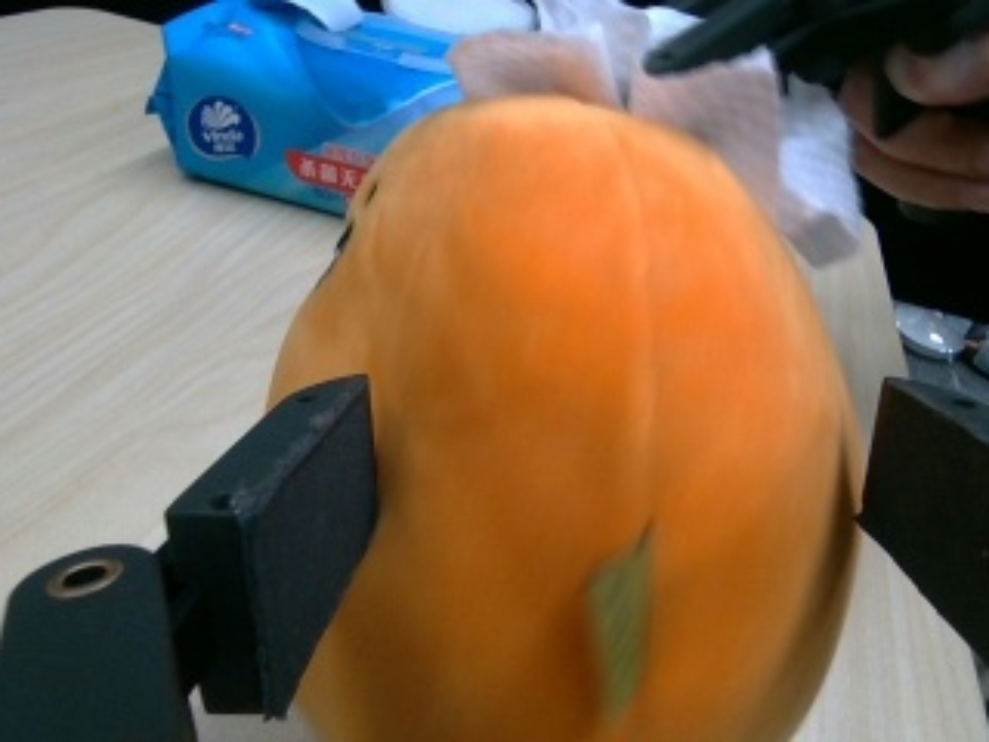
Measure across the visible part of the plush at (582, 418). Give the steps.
Actual size ≈ 6.8 cm
Opposite edges: (375, 418), (851, 418)
Size in pixels = 851 − 375 = 476 px
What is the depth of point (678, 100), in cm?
12.5
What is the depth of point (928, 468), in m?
0.09
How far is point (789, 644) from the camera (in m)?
0.09
